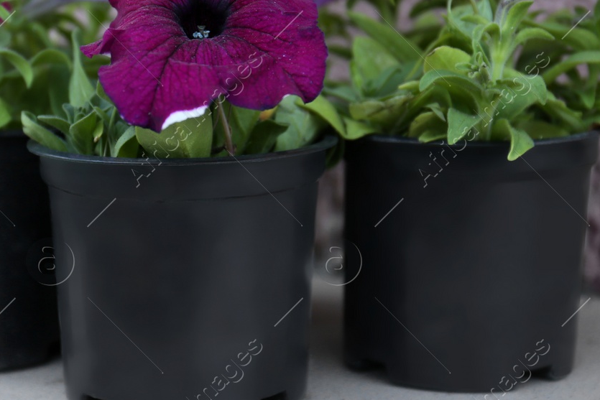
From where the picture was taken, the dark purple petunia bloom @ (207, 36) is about 17.8 inches away.
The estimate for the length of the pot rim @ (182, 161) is 4.3 inches.
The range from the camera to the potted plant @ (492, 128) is 18.9 inches.
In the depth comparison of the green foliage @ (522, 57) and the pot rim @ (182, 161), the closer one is the pot rim.
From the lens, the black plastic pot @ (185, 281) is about 17.9 inches away.
